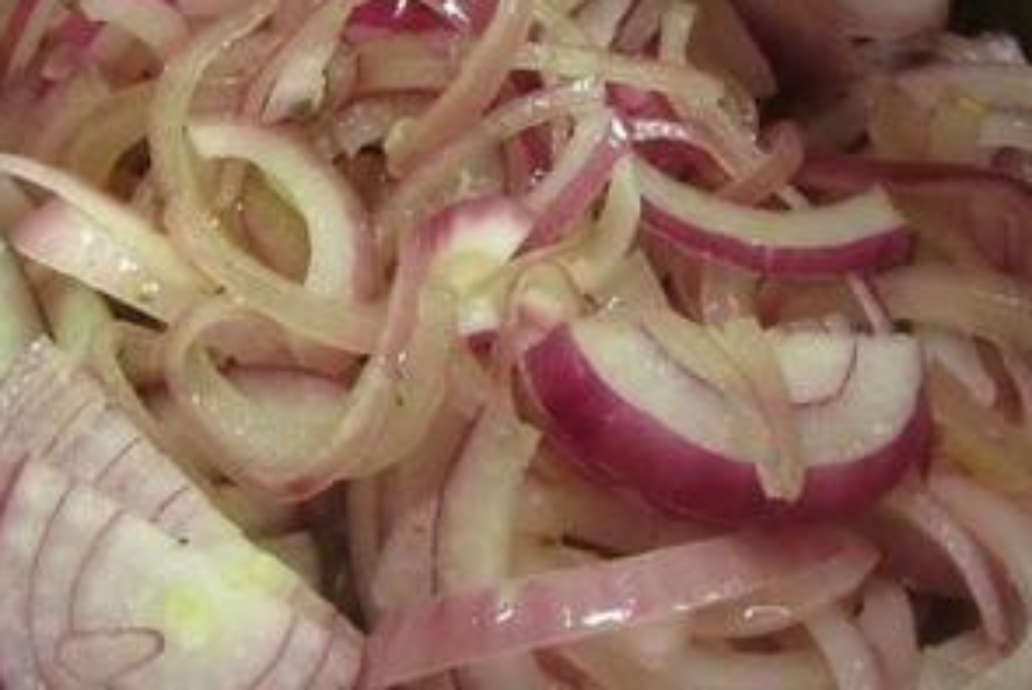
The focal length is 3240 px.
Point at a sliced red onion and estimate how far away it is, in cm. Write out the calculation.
Position in the image: (585, 600)
Edge pixels: (365, 656), (858, 541)
Size in the image = √((858 - 365)² + (656 - 541)²) = 506 px
Physical size ≈ 5.0 cm
Depth = focal length × physical size / size in the image = 3240 × 5.0 / 506 = 32.0 cm
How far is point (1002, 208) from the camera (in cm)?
36.5
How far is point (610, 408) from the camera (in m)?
0.327
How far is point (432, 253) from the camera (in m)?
0.339
